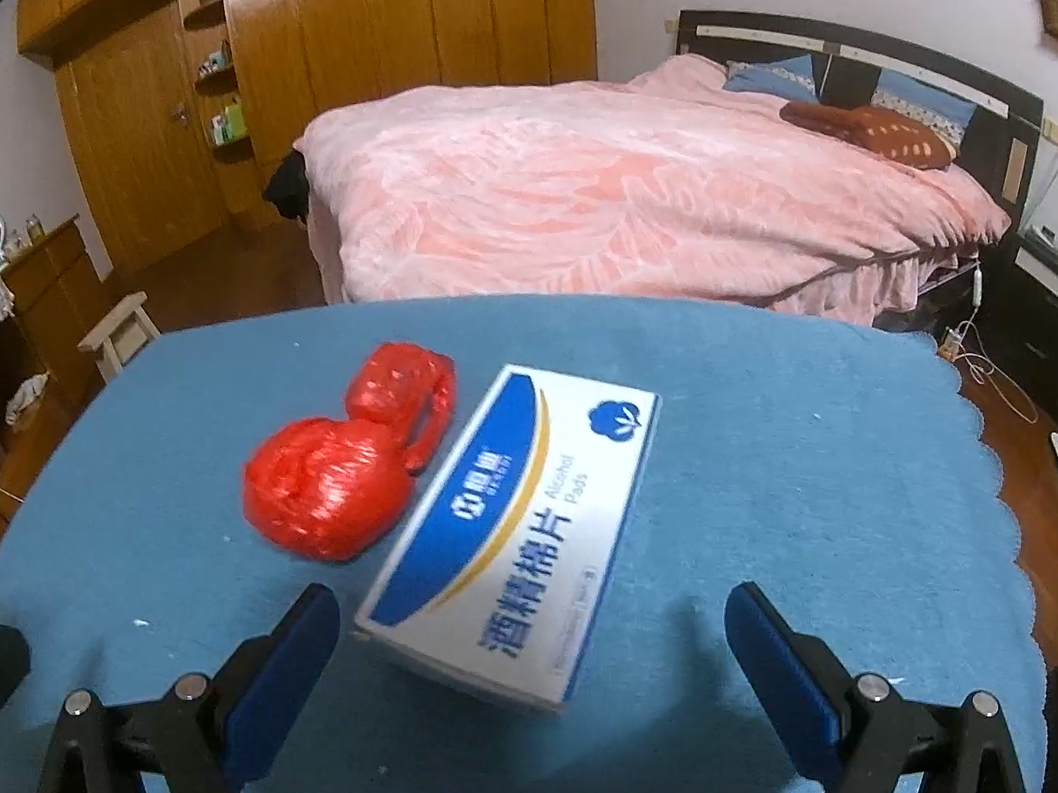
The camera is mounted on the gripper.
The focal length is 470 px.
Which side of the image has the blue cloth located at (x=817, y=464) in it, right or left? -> right
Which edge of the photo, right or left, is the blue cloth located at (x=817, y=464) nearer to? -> right
